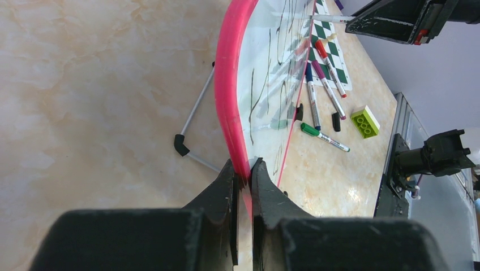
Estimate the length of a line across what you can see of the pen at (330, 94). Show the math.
Physical size ≈ 14.1 cm
Endpoints: (313, 61), (344, 119)
Size in pixels = √((344 − 313)² + (119 − 61)²) = 66 px
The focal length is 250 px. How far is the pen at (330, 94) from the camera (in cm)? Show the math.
Depth = focal length × physical size / size in pixels = 250 × 14.1 / 66 = 53.4 cm
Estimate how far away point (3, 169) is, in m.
0.189
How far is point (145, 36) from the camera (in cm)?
29.8
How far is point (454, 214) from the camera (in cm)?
79.2
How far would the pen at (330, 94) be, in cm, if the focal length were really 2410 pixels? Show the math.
Depth = focal length × physical size / size in pixels = 2410 × 14.1 / 66 = 514.9 cm
